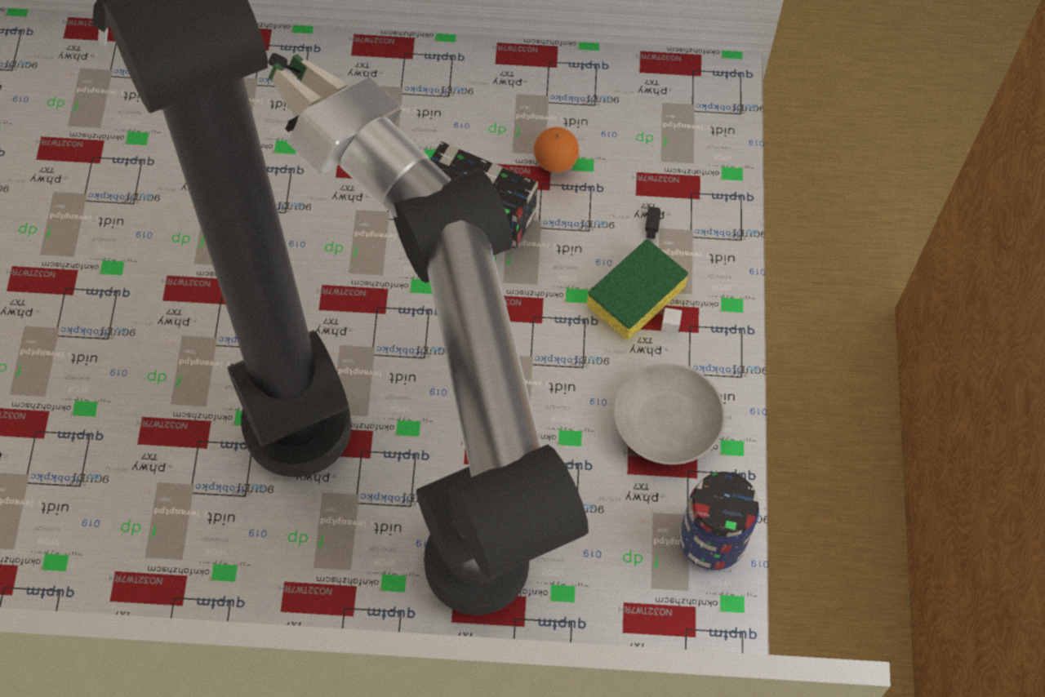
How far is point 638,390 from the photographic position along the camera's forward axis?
6.743 feet

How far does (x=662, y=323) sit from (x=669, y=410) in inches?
4.76

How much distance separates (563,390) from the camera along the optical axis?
206.8cm

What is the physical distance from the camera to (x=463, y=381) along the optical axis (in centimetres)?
163.7

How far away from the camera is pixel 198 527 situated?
6.484ft

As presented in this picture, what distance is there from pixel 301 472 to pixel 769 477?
1.09 metres

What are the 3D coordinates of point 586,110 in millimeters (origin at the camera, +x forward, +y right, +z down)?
(2258, 87, -325)

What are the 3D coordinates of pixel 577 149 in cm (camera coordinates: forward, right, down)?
(218.4, 7.3, -26.2)

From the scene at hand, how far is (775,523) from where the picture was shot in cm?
279.6

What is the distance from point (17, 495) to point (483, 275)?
2.223ft

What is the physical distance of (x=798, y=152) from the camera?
3133 mm

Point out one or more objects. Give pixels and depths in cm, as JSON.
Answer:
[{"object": "sponge", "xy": [637, 289], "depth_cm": 209.4}, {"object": "bowl", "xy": [669, 413], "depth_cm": 205.3}]

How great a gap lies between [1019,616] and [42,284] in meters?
1.33

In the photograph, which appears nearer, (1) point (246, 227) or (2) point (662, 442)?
(1) point (246, 227)

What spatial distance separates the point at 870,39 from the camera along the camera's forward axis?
10.681 feet

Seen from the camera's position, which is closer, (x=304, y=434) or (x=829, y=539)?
(x=304, y=434)

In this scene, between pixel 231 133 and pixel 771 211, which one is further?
pixel 771 211

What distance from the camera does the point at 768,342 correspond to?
295.0 cm
